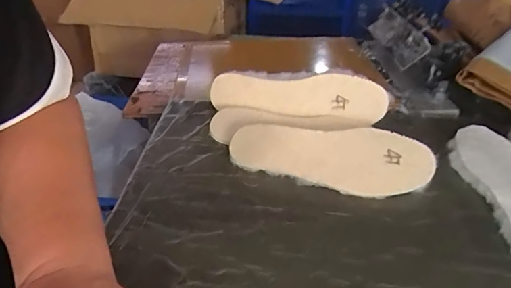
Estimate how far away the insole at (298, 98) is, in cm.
58.2
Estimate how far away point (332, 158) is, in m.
0.50
